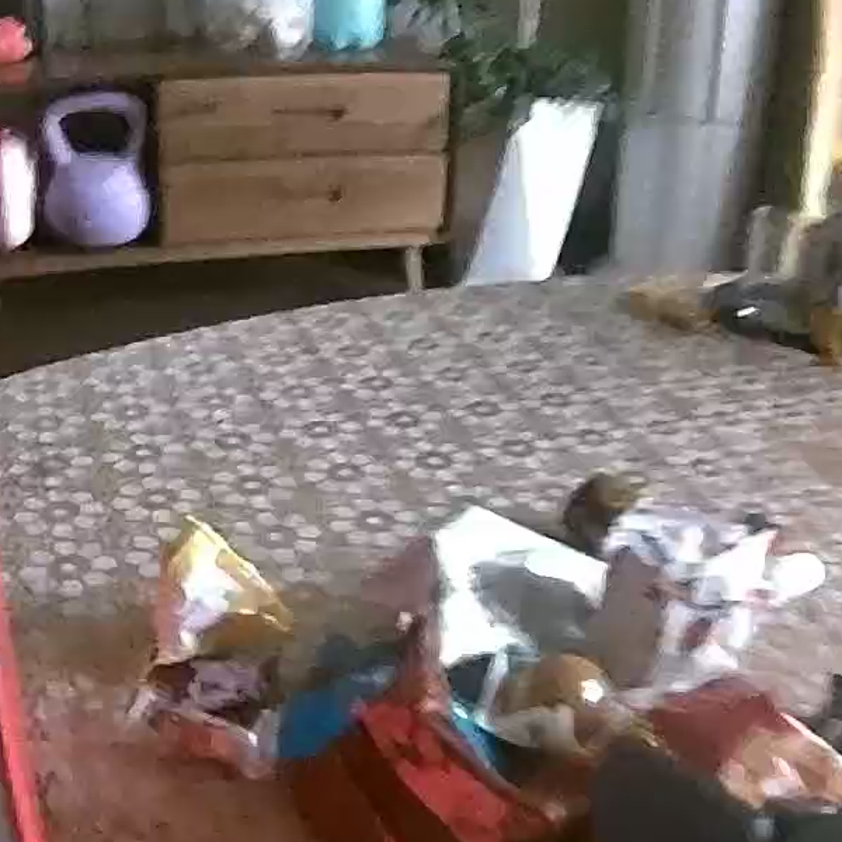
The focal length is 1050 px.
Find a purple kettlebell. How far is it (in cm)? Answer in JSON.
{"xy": [93, 201], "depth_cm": 167.3}
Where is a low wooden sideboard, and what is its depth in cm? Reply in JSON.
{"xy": [312, 156], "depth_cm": 169.7}
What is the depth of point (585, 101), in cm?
174.8
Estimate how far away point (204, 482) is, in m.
0.526
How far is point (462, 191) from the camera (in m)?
1.824
